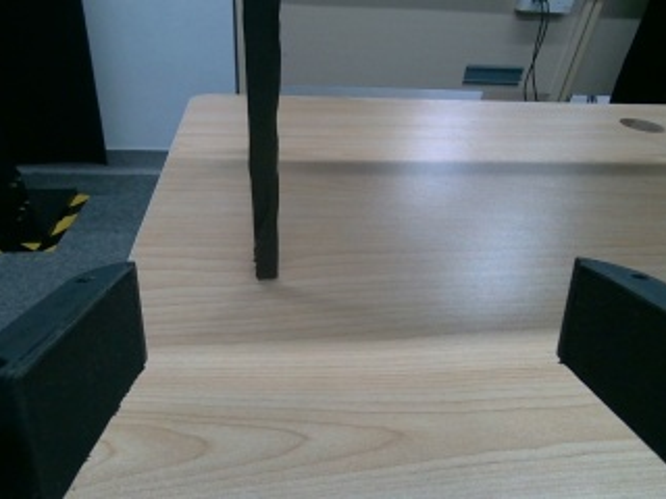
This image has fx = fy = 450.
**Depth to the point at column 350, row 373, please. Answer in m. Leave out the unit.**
0.200

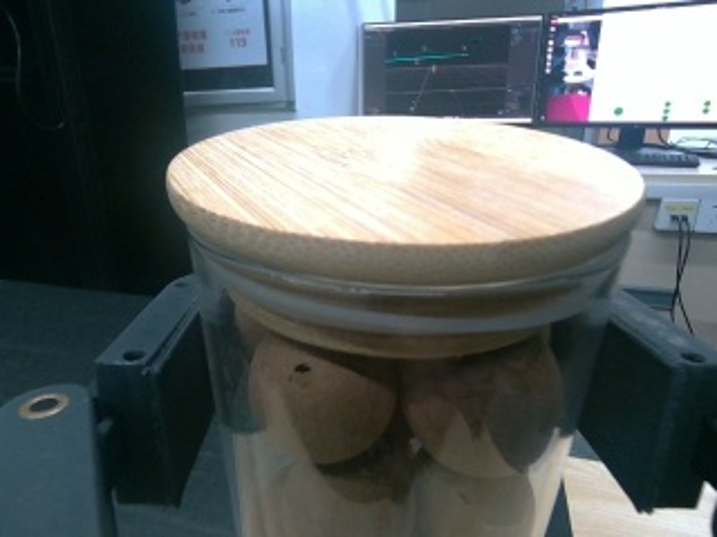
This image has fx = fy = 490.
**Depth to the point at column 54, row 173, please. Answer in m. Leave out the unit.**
1.402

